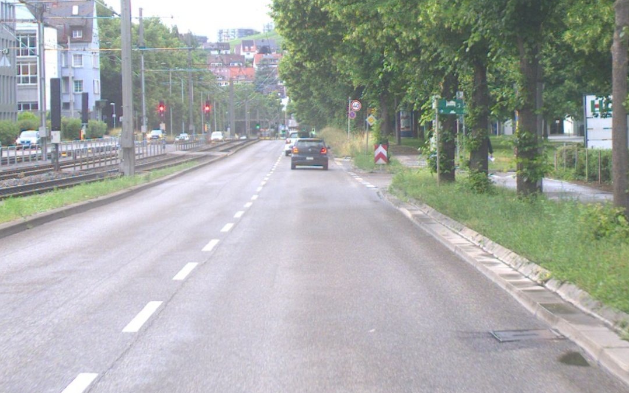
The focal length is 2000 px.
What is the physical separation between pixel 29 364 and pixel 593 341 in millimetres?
4177

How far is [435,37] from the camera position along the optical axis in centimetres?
4957

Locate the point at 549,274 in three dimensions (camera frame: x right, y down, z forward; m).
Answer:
(2.41, 0.80, 20.44)

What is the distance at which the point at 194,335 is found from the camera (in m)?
15.6

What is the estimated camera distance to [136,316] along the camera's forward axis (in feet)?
56.8

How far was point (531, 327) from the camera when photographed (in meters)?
16.3

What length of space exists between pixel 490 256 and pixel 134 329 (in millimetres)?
8765

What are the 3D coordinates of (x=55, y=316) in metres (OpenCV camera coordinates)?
(-2.24, 1.03, 17.29)

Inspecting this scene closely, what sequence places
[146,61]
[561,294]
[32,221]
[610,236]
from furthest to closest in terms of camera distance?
[146,61] → [32,221] → [610,236] → [561,294]

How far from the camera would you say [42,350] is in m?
14.5

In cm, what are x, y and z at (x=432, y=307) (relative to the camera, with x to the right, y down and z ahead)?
(108, 101, 1824)

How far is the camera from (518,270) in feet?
71.7

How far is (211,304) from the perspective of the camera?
18.6 meters

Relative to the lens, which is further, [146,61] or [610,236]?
[146,61]

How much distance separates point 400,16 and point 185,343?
27.4 metres

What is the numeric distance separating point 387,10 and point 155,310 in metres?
25.0

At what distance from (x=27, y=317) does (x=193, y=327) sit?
185cm

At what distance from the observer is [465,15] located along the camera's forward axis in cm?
4011

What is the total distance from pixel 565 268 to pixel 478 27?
20913 millimetres

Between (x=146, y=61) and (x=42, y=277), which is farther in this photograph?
(x=146, y=61)

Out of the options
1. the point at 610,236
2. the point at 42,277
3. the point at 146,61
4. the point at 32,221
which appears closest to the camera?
the point at 42,277

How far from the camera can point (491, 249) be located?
26045 mm
